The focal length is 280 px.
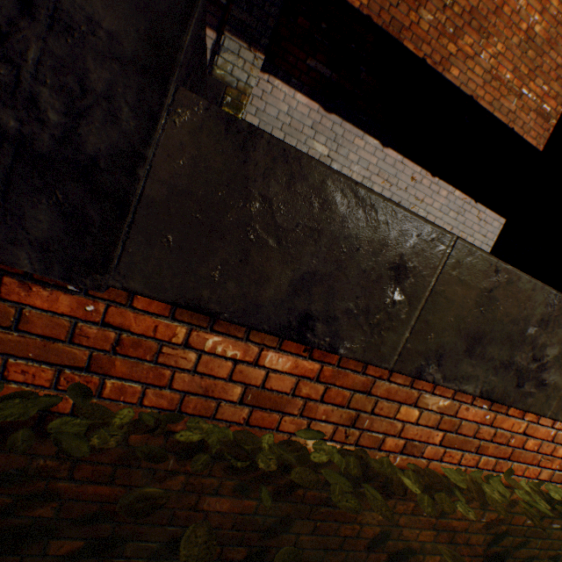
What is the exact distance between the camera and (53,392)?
1.07 metres

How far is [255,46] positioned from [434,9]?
2246 millimetres

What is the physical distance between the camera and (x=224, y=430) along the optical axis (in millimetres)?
1269

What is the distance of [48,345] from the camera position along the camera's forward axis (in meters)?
1.03

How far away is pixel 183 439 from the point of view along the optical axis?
114 centimetres

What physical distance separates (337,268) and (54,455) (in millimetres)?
1366

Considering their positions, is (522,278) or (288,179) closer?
(288,179)

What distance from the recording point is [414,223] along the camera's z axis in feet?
3.92

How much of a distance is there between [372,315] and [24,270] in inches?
52.3

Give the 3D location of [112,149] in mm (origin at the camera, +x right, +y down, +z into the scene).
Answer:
(-512, -400, 856)

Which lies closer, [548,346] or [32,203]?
[32,203]

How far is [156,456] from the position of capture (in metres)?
1.02

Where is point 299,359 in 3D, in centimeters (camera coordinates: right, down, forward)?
(8, 36, 129)

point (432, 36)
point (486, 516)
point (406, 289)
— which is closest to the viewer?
point (406, 289)

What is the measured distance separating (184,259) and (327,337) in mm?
673

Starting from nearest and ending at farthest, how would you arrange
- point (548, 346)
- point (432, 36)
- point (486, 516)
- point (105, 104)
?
point (105, 104) → point (548, 346) → point (486, 516) → point (432, 36)

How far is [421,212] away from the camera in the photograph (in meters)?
3.82

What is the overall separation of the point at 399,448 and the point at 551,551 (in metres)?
2.08

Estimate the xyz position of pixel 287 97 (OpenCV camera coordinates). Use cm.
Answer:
(7, -202, 308)

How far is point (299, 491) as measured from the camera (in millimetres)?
1479

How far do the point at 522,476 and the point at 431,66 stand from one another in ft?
13.7

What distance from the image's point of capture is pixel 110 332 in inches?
41.9

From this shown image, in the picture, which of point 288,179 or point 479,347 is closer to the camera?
point 288,179
